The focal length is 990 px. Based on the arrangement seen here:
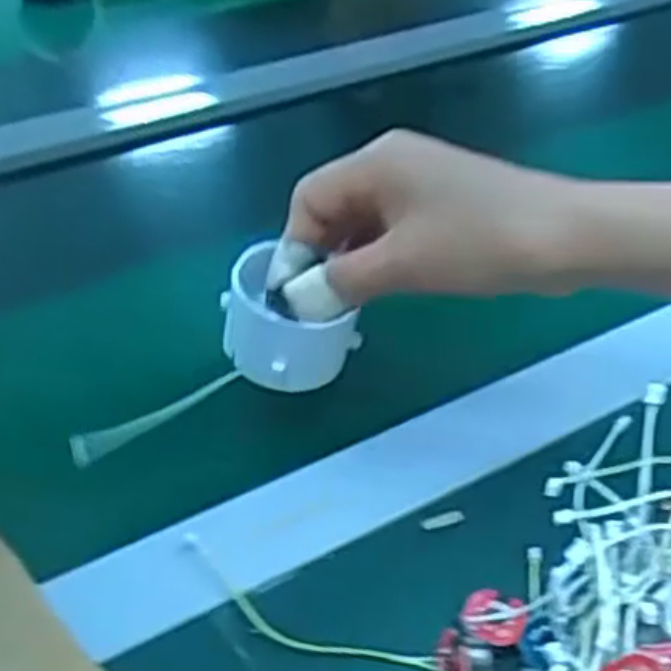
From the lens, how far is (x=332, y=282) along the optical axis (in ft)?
1.197

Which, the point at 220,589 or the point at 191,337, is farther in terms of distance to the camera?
the point at 191,337

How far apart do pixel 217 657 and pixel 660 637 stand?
138 mm

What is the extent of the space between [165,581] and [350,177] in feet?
0.519

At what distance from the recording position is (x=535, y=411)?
40.7 centimetres

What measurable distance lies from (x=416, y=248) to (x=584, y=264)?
0.058 m

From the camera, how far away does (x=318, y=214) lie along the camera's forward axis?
1.254 ft

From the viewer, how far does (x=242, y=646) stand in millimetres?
319

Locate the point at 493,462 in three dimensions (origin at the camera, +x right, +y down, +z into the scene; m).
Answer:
(0.062, 0.050, 0.385)

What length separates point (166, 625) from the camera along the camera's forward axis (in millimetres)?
324

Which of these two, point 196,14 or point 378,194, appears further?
point 196,14

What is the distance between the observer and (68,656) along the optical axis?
0.835 ft

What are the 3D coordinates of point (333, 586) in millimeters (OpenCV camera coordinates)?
(0, 87, 339)

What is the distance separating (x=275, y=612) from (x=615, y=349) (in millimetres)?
201

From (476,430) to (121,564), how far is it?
0.147 meters

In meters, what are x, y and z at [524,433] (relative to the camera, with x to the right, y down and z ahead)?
(0.077, 0.040, 0.399)

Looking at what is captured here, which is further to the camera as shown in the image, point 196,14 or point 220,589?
point 196,14

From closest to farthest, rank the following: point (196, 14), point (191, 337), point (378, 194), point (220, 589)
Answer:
point (220, 589)
point (378, 194)
point (191, 337)
point (196, 14)

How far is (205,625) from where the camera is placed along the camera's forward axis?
32.4 centimetres

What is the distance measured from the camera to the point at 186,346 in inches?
18.27

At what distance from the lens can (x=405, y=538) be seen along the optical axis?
0.357 meters

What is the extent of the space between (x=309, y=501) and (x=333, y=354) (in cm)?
6.0

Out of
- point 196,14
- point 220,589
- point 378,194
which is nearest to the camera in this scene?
point 220,589
